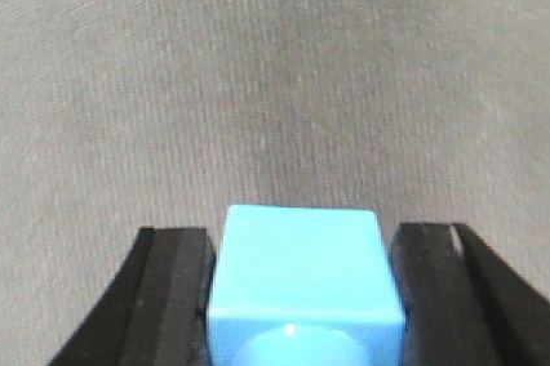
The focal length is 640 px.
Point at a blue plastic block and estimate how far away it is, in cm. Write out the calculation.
Location: (305, 303)
Endpoints: (208, 318), (403, 318)
Apparent span = 403 - 208 = 195 px
True span ≈ 2.6 cm
Distance = focal length * true span / apparent span = 640 * 2.6 / 195 = 8.5 cm
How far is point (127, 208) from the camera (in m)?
0.224
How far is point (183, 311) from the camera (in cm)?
8.6
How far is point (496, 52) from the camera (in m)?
0.216
